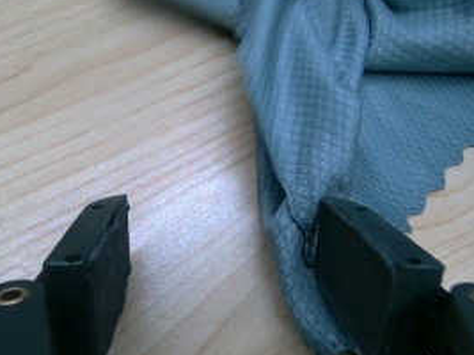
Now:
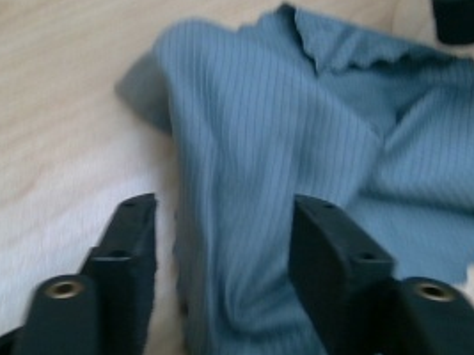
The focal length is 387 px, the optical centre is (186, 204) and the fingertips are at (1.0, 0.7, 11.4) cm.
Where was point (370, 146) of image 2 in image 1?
[365, 9]
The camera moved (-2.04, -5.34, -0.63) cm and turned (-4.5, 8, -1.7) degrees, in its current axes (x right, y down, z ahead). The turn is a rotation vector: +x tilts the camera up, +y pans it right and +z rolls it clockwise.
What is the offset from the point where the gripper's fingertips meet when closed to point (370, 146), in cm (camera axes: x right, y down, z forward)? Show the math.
Same point in image 1: (365, 9)
Lens distortion: small
Corrected for the turn = (365, 9) rotated by (4.5, -8, 1.7) degrees = (315, -14)
Shift in y = -14 − 146 = -160 px
Pixels from centre = -14 − 204 = -218 px
Depth = (focal length × move down − pixels from centre × move ahead) / shift = (387 × (-5.34) − (-218) × (-0.63)) / (-160) = (-2066.58 − 137.34) / (-160) = -2203.92 / (-160) = 13.8 cm
Right of the camera = (x − centre x) × depth / focal length = (370 − 186) × 13.8 / 387 = 6.6 cm
Down from the camera = (y − centre y) × depth / focal length = (146 − 204) × 13.8 / 387 = -2.1 cm
Offset = (right, down, depth) − fingertips = (6.6, -2.1, 13.8) − (1.0, 0.7, 11.4) = (5.6, -2.8, 2.4) cm
If I closed now, would that point be between the fingertips? no
